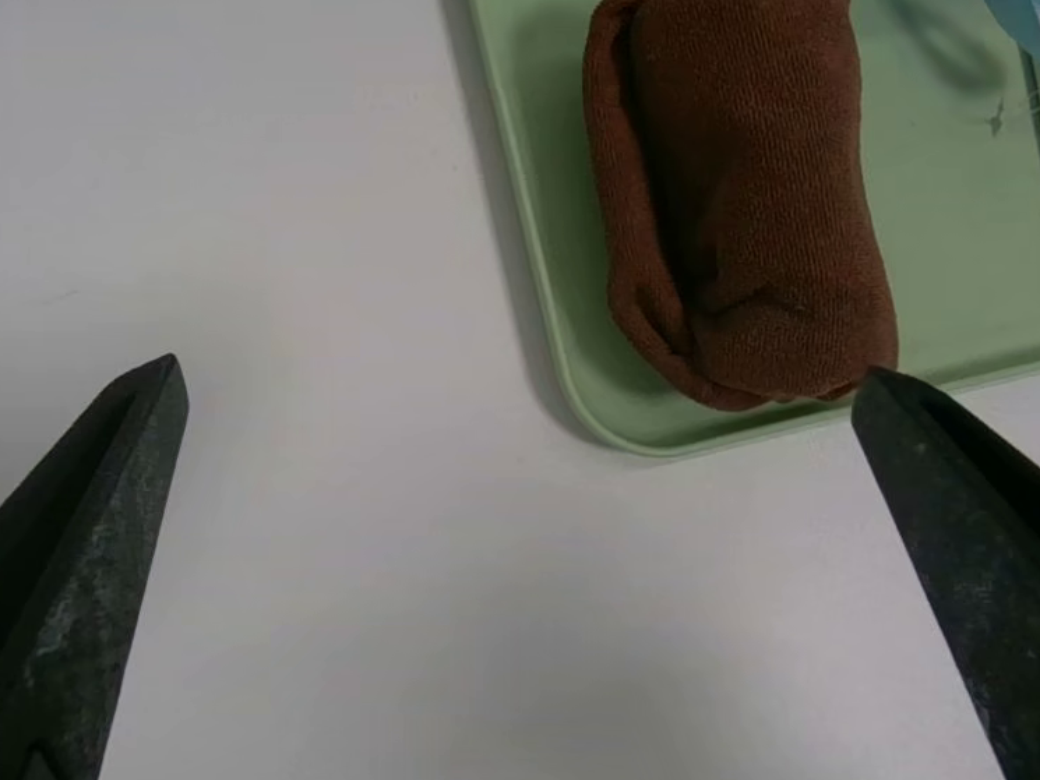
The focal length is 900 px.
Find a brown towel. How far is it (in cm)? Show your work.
Location: (750, 289)
Edge pixels: (601, 204), (858, 169)
Size in pixels = √((858 − 601)² + (204 − 169)²) = 259 px
Real size ≈ 7.2 cm
Distance from the camera = focal length × real size ÷ size in pixels = 900 × 7.2 ÷ 259 = 25.0 cm
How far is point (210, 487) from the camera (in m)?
0.28
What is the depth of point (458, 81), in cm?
30.3
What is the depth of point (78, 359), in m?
0.28
